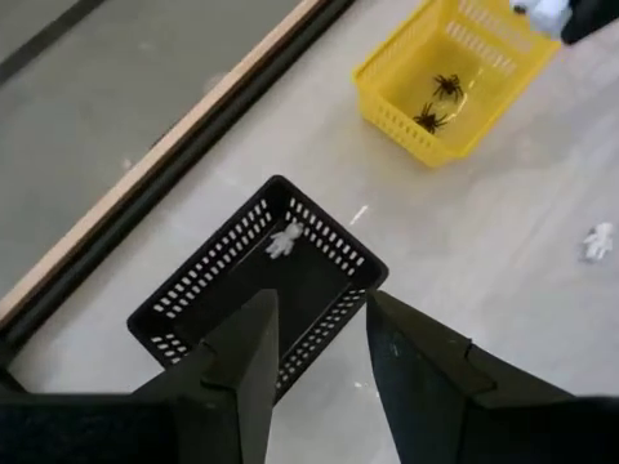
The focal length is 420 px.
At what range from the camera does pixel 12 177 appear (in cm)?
122.8

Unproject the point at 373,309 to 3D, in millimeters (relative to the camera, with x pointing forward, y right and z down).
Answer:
(98, 15, 18)

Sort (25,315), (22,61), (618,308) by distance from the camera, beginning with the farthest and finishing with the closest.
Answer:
(22,61)
(618,308)
(25,315)

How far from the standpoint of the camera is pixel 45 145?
4.149 ft

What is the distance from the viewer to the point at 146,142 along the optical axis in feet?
4.20

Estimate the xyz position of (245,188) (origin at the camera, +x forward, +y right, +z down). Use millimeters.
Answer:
(370, -57, -38)

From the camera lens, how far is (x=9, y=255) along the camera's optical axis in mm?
1156

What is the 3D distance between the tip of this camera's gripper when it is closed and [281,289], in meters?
0.23

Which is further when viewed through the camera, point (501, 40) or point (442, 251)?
point (501, 40)

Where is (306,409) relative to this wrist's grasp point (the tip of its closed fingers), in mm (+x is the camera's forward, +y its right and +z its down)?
(212, -7, 117)

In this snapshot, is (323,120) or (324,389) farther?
(323,120)

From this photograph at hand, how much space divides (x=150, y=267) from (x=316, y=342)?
0.16 m

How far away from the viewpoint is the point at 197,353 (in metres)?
0.07

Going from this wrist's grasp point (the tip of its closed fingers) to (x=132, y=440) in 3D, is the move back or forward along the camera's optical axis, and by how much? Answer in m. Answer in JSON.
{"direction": "back", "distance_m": 0.075}

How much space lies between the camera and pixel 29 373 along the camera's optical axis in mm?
315

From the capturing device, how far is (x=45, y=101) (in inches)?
51.57

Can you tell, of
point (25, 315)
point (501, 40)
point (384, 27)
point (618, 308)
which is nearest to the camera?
point (25, 315)

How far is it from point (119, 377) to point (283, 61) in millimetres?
312

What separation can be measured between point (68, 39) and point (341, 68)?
139.4 centimetres

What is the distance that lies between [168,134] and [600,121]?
0.41 metres

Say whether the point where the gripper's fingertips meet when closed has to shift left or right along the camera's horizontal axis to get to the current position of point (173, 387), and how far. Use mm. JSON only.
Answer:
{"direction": "left", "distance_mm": 23}

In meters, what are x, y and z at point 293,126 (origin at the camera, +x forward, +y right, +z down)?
(0.389, -0.016, -0.098)

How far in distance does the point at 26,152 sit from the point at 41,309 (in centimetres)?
119.9

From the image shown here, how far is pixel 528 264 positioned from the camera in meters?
0.36

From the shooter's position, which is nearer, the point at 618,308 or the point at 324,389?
the point at 324,389

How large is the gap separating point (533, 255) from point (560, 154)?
10.4 cm

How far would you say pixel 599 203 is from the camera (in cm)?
38.3
